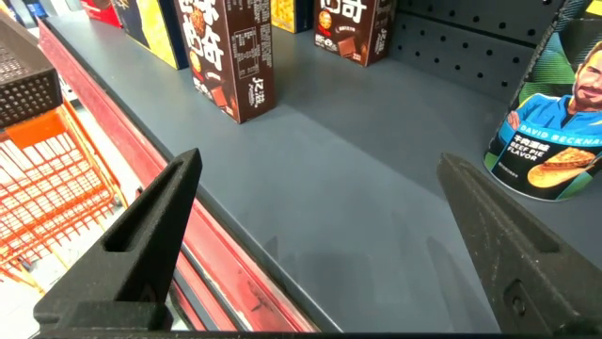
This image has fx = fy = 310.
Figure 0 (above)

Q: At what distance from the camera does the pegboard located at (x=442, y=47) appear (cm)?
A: 39.7 centimetres
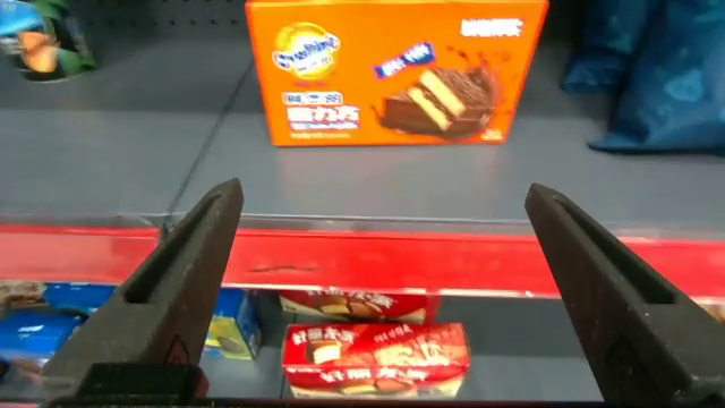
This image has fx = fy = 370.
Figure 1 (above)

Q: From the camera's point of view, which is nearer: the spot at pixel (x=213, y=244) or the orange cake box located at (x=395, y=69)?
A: The spot at pixel (x=213, y=244)
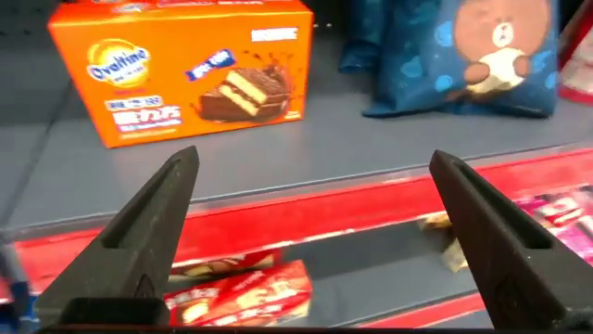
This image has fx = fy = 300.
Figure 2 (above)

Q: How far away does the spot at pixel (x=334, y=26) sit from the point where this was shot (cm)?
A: 45.8 centimetres
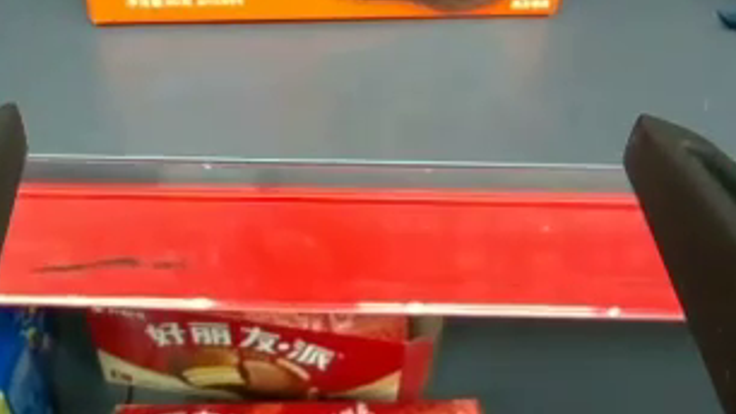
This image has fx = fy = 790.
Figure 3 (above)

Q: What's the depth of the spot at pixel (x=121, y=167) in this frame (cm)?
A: 23.0 centimetres
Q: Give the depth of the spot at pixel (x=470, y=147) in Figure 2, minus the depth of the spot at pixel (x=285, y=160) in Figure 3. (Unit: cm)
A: 3.9 centimetres
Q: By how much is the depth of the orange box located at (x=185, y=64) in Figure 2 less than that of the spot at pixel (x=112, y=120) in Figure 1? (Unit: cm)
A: 8.5 centimetres
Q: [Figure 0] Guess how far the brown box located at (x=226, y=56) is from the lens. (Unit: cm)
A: 26.8 centimetres
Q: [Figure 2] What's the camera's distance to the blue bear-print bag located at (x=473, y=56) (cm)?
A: 26.2 centimetres
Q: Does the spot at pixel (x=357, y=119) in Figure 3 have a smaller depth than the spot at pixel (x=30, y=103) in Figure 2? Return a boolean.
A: True
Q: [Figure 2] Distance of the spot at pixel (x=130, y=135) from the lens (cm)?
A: 24.7 centimetres
